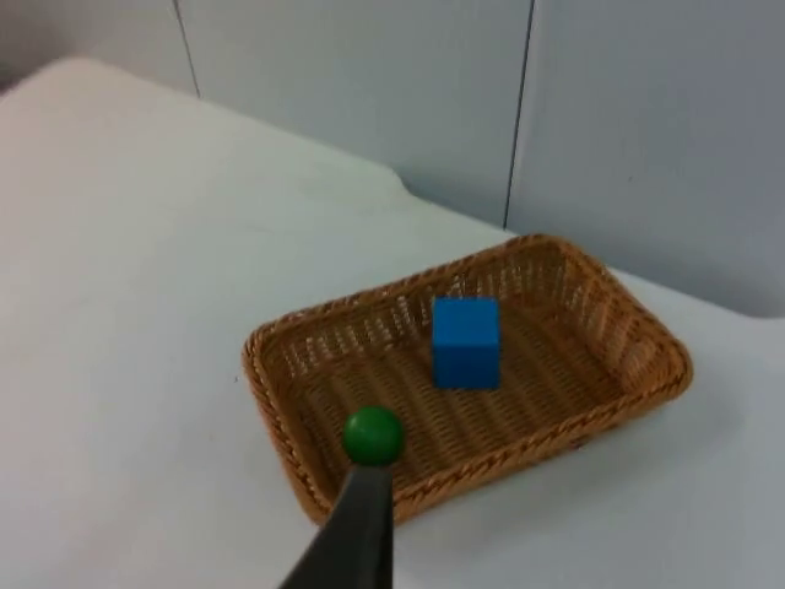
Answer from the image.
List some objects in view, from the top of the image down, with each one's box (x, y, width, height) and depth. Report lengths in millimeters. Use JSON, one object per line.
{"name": "brown wicker basket", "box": [243, 236, 449, 287], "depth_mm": 615}
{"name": "blue cube", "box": [432, 298, 68, 91], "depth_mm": 565}
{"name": "green ball", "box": [342, 406, 62, 60], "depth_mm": 526}

